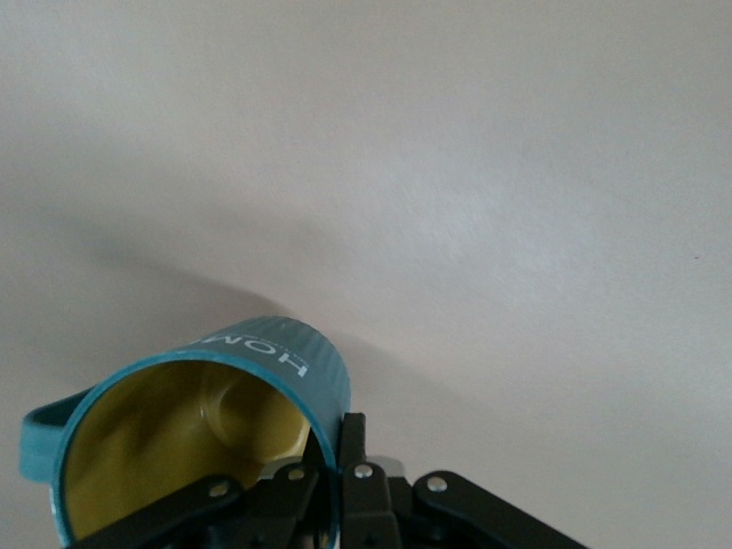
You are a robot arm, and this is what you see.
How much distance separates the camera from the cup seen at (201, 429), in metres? Around 0.187 m.
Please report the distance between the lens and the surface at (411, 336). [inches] Around 10.5 in.
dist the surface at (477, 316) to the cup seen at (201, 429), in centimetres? Around 16.5 cm.
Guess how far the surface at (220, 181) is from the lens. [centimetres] Around 24.3 cm.
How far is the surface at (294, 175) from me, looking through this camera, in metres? Around 0.247 m.
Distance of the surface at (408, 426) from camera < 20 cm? No.
